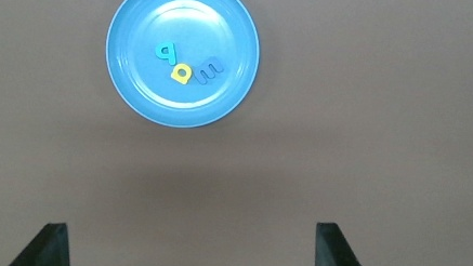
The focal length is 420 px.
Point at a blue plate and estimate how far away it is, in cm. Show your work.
Location: (181, 42)
Edges: (106, 51), (258, 51)
Size in pixels = 258 − 106 = 152 px
Physical size ≈ 19.7 cm
Depth = focal length × physical size / size in pixels = 420 × 19.7 / 152 = 54.4 cm
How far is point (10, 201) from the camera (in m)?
0.584
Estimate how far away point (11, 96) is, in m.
0.569
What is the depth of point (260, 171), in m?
0.584
